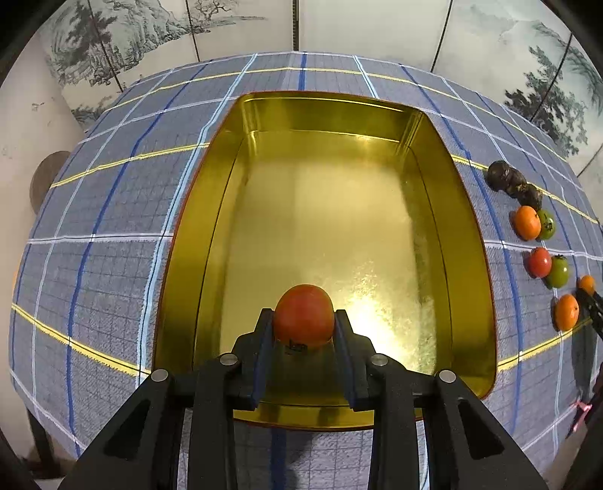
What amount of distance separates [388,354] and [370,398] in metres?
0.076

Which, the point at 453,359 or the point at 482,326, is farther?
the point at 453,359

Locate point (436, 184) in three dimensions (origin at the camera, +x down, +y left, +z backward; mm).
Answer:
(-59, -114, -167)

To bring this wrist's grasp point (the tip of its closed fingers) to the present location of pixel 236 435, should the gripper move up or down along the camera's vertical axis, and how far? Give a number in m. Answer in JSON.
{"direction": "down", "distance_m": 0.079}

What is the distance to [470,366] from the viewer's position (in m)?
0.104

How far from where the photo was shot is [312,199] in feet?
0.583

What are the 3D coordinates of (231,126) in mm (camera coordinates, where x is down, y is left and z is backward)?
(-105, 58, -163)

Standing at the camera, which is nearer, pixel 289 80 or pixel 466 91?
pixel 289 80

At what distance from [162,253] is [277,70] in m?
0.342

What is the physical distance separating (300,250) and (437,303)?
0.107m

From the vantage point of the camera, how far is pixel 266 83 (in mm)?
271

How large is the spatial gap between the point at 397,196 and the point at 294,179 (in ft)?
0.290

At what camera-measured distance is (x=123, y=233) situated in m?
0.167

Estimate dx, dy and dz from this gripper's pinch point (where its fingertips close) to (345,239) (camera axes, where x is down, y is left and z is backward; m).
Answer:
(-0.046, -0.031, -0.033)

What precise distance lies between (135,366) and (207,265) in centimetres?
9.8

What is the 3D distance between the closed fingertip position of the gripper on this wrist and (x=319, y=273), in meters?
0.034

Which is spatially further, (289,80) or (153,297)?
(289,80)

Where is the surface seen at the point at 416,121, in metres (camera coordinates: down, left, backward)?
(-0.129, -0.110, -0.176)

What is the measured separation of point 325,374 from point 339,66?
0.447 metres

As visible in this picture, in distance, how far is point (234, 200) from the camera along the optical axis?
17.5 centimetres

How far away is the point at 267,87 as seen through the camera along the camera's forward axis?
0.263 m

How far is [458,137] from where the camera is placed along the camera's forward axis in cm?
23.0

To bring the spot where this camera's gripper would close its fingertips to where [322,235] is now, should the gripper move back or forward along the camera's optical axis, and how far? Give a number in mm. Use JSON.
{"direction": "forward", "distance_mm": 35}

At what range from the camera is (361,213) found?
0.568ft

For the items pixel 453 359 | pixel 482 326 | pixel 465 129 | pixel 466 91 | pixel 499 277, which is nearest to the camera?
pixel 482 326

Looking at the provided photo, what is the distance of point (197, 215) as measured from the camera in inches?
5.20

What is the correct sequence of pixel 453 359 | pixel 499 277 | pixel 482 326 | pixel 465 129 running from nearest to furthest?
pixel 482 326, pixel 453 359, pixel 499 277, pixel 465 129
